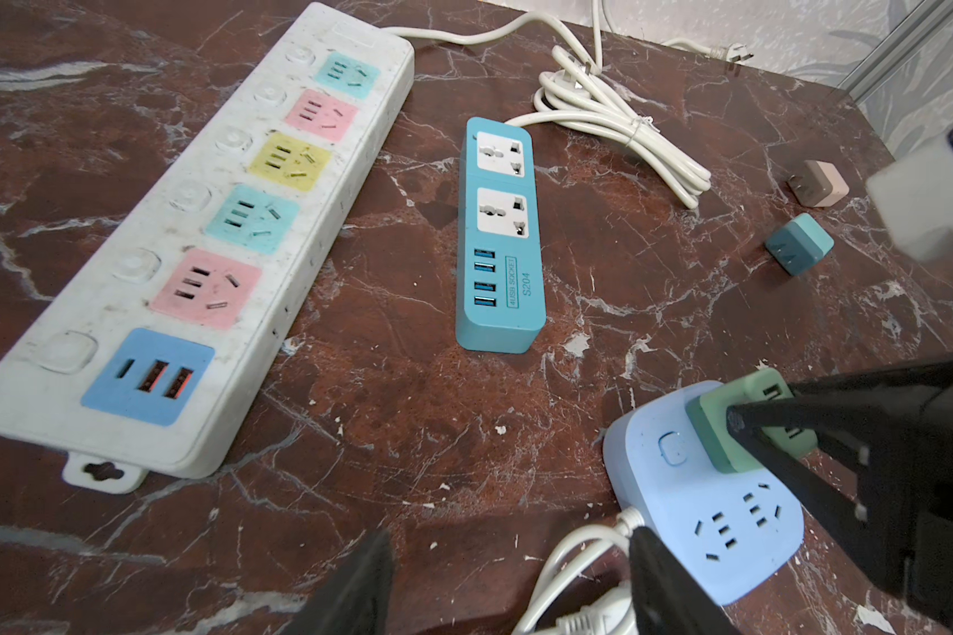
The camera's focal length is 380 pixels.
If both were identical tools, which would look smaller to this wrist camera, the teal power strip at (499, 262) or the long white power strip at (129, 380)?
the teal power strip
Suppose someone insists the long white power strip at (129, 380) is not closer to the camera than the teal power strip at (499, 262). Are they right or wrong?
wrong
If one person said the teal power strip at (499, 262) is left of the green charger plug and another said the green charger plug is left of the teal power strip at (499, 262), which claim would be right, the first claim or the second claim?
the first claim
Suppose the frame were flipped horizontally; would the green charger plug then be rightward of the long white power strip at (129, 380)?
no
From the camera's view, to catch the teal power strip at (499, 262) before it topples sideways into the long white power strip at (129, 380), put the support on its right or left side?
left
